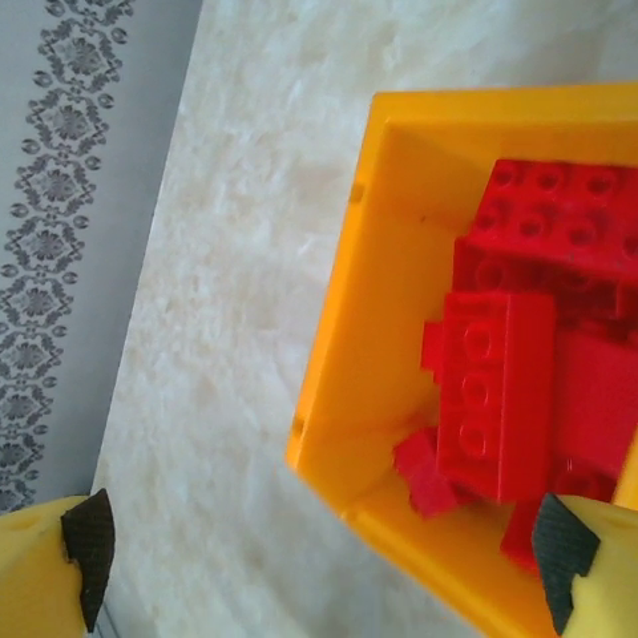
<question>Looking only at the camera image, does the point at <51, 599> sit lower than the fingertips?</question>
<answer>Yes.</answer>
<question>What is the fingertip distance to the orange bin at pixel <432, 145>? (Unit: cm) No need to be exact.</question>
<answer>13 centimetres.</answer>
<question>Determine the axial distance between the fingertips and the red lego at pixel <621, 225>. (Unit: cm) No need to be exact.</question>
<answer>8 centimetres.</answer>
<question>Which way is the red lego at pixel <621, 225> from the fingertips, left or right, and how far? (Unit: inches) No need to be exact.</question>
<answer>3 inches right.</answer>
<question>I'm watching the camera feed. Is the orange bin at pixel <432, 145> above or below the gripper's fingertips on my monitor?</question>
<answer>Above.</answer>
